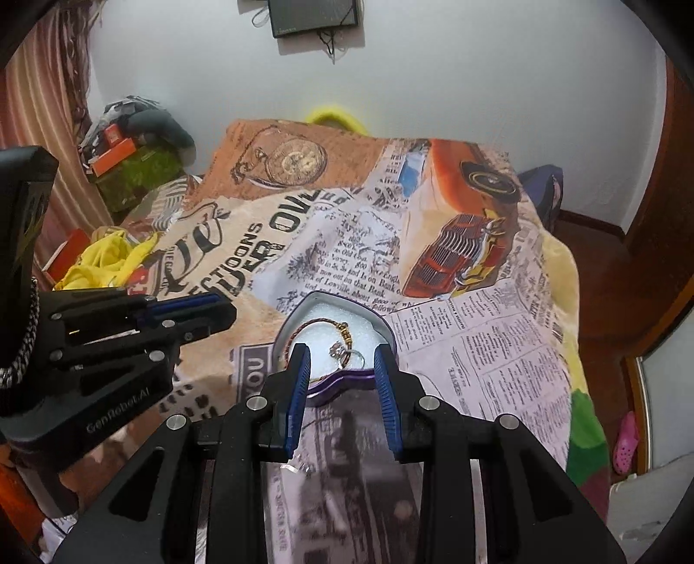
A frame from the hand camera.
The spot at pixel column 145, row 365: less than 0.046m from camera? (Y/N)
N.
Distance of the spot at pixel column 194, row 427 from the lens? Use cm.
6.8cm.
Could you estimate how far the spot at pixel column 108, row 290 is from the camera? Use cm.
12.0cm.
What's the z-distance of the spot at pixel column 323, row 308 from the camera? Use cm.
24.3cm.
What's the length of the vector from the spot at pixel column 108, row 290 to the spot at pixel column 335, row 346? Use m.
0.177m.
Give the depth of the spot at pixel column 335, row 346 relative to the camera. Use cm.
21.8cm.
